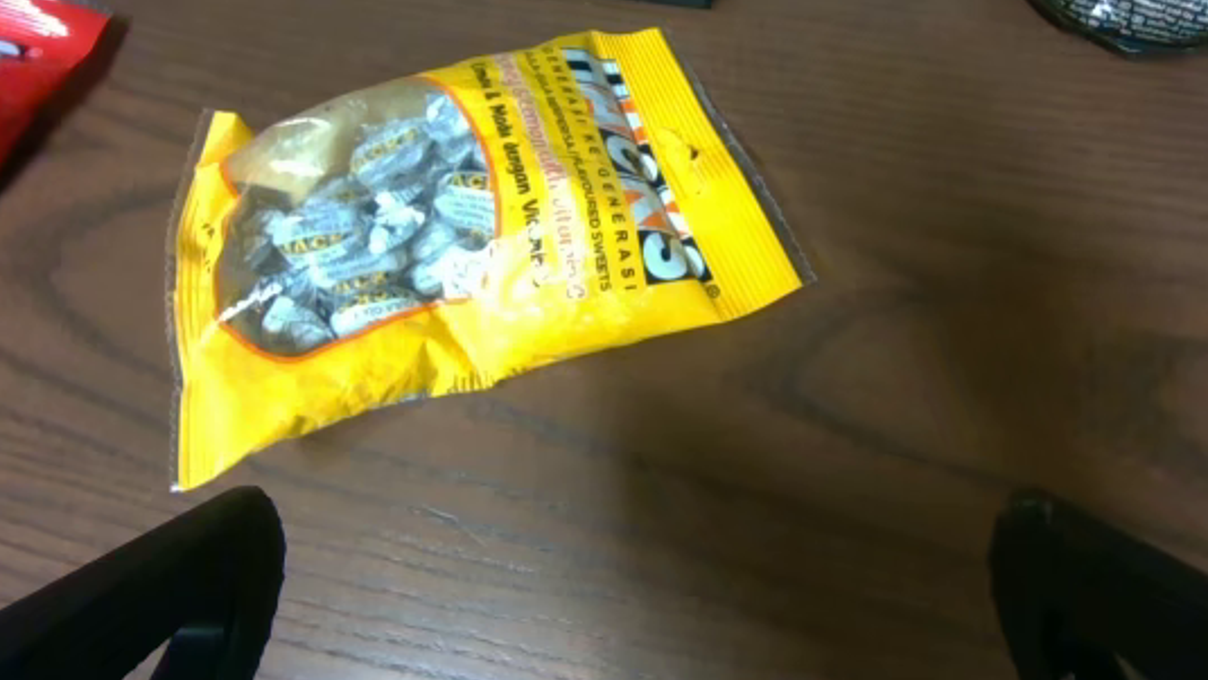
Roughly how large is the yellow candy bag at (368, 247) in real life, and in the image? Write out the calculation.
True size ≈ 16.5 cm
Endpoints: (169, 310), (727, 135)
Size in the image = √((727 - 169)² + (310 - 135)²) = 585 px
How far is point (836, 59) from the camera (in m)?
0.245
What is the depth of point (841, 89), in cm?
24.0
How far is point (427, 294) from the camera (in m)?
0.189
